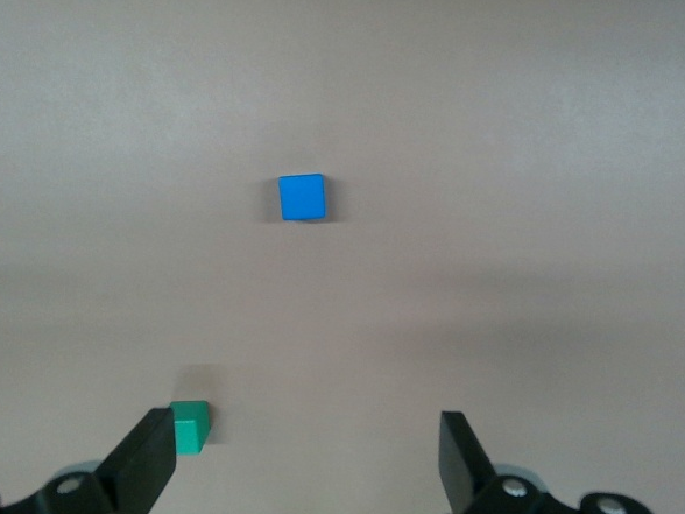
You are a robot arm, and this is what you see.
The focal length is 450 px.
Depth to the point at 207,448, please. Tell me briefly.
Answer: Measured from the camera, the point at 207,448 is 24.8 inches away.
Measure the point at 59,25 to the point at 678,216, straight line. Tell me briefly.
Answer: The Euclidean distance from the point at 59,25 to the point at 678,216 measures 31.3 inches.
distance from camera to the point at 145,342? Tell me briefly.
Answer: In this image, the depth of the point at 145,342 is roughly 23.4 inches.
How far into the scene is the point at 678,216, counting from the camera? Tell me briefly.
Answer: In camera coordinates, the point at 678,216 has a depth of 22.8 inches.
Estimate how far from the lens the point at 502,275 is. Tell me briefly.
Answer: The camera sees the point at 502,275 at a depth of 23.2 inches.
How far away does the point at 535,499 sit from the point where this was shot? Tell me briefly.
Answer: The camera sees the point at 535,499 at a depth of 4.0 inches.
